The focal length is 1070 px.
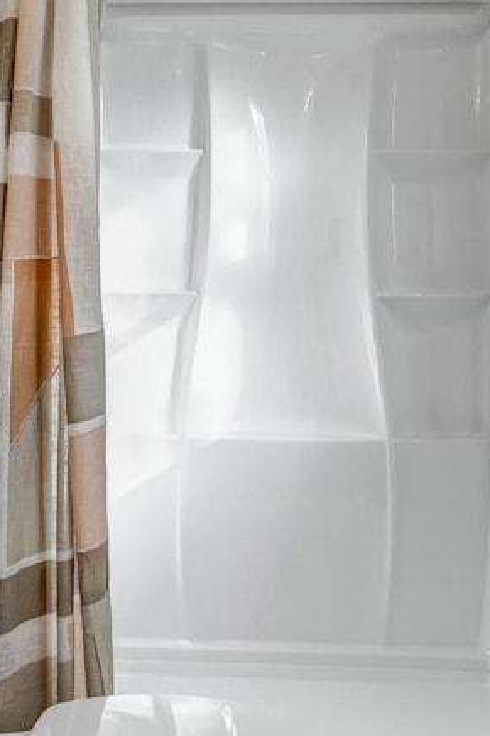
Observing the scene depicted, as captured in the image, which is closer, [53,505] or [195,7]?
[53,505]

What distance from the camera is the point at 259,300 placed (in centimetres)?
295

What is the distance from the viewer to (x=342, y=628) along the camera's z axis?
2939mm

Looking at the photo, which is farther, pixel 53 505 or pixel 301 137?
pixel 301 137

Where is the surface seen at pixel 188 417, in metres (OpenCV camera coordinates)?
(-0.15, 0.13, 2.96)

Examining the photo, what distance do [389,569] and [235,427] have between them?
0.56m

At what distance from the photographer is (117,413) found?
2978 mm

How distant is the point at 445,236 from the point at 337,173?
35cm

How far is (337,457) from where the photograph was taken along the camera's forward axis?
292 centimetres

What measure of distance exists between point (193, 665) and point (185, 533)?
0.34 metres

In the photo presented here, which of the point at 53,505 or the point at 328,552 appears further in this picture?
the point at 328,552

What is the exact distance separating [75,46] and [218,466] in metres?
1.47

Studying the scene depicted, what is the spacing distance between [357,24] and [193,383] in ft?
3.55

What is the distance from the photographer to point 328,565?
2939 millimetres

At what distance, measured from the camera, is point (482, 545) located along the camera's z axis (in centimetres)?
291

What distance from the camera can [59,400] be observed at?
176 centimetres

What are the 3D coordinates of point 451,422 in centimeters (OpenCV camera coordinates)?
(57, 15, 292)

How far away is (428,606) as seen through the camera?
292cm

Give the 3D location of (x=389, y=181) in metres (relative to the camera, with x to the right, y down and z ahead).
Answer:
(0.40, -0.52, 2.92)

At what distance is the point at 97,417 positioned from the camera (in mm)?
1787

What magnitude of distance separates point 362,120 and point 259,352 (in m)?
0.70
